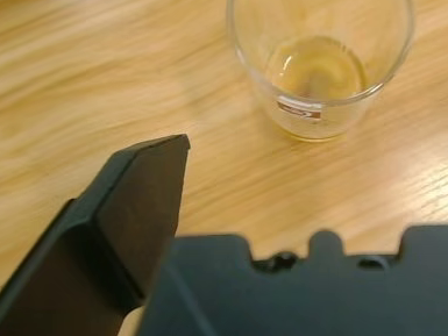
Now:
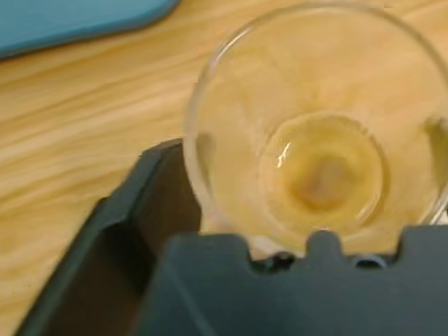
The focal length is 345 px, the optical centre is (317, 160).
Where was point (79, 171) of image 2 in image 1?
[67, 68]
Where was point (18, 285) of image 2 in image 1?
[26, 160]
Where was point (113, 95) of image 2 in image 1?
[88, 6]
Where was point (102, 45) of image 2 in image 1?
out of view
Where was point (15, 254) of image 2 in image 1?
[21, 136]
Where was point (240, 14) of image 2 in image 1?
out of view
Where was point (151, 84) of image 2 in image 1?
out of view
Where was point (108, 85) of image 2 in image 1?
out of view
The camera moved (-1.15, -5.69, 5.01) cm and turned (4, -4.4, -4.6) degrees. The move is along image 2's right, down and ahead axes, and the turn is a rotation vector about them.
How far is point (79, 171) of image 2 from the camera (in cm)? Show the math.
Same point in image 1: (67, 68)
Lens distortion: small
Corrected for the turn = (67, 68) rotated by (-4, 4.4, 4.6) degrees = (116, 80)
Shift in y = 80 - 171 = -91 px
Pixels from centre = 80 - 160 = -80 px
Depth = (focal length * move down - pixels from centre * move ahead) / shift = (345 * (-5.69) - (-80) * 5.01) / (-91) = (-1963.05 - (-400.8)) / (-91) = -1562.25 / (-91) = 17.2 cm
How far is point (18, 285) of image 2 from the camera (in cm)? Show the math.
Same point in image 1: (26, 160)
Lens distortion: small
Corrected for the turn = (26, 160) rotated by (-4, 4.4, 4.6) degrees = (69, 162)
Shift in y = 162 - 285 = -123 px
Pixels from centre = 162 - 160 = 2 px
Depth = (focal length * move down - pixels from centre * move ahead) / shift = (345 * (-5.69) - 2 * 5.01) / (-123) = (-1963.05 - 10.02) / (-123) = -1973.07 / (-123) = 16.0 cm
